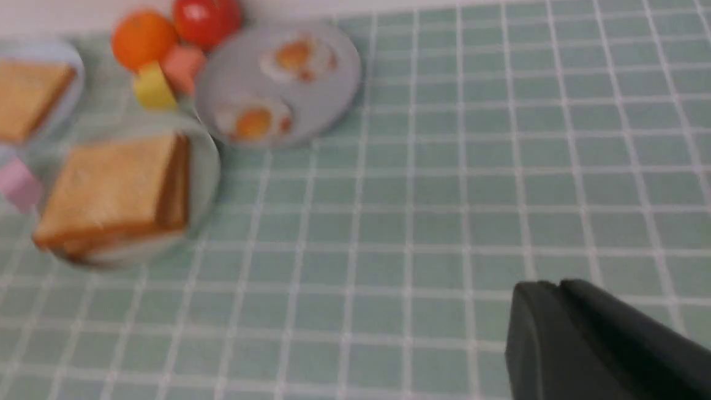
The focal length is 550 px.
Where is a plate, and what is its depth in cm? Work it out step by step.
Location: (233, 79)
Edges: (196, 88), (359, 81)
Size in the image = √((359 - 196)² + (88 - 81)²) = 163 px
Physical size ≈ 18.0 cm
Distance = focal length · physical size / size in the image = 550 · 18.0 / 163 = 60.7 cm
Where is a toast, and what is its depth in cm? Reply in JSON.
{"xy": [108, 201], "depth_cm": 50.2}
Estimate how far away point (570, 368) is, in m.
0.09
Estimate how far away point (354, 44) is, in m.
0.63
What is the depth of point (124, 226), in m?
0.49
